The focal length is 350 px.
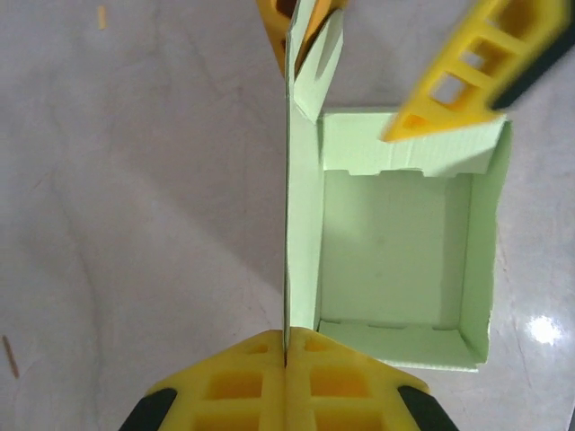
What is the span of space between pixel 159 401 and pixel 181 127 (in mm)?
257

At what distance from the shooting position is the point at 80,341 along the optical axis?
0.306 meters

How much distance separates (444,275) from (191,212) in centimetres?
19.5

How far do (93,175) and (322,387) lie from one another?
29.4 centimetres

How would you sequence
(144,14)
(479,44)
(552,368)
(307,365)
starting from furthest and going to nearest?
(144,14) → (552,368) → (479,44) → (307,365)

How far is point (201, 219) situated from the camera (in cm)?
28.4

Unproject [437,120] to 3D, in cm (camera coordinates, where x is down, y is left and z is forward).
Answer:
(-3.0, -4.9, 11.1)

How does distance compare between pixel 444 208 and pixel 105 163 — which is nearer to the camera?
pixel 444 208

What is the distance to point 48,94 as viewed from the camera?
309 mm

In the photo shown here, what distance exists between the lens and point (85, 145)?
302 millimetres

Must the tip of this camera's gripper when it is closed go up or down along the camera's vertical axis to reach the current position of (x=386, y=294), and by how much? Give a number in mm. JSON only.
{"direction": "down", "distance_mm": 21}

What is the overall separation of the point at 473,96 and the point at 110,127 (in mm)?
284

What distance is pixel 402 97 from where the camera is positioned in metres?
0.254

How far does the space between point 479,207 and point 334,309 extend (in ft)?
0.393

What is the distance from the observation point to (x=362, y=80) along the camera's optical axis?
0.259 metres

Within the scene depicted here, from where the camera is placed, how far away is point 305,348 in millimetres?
80

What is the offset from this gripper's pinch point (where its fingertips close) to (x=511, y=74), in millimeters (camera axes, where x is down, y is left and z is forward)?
(-74, -61, 1)

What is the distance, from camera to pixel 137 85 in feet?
0.959

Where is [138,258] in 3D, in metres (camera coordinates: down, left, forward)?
(0.035, 0.120, 0.294)

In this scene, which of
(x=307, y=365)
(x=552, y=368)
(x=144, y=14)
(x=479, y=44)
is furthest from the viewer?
(x=144, y=14)

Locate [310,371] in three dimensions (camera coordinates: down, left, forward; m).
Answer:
(0.031, -0.006, 0.070)

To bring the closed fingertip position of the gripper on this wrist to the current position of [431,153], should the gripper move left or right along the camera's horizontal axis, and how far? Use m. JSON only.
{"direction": "right", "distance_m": 0.086}

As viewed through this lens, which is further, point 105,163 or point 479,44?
point 105,163

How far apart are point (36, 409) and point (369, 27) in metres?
0.429

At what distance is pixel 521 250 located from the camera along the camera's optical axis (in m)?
0.241

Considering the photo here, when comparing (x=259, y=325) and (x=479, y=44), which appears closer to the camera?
(x=479, y=44)

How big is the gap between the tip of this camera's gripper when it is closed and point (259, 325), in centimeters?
19.1
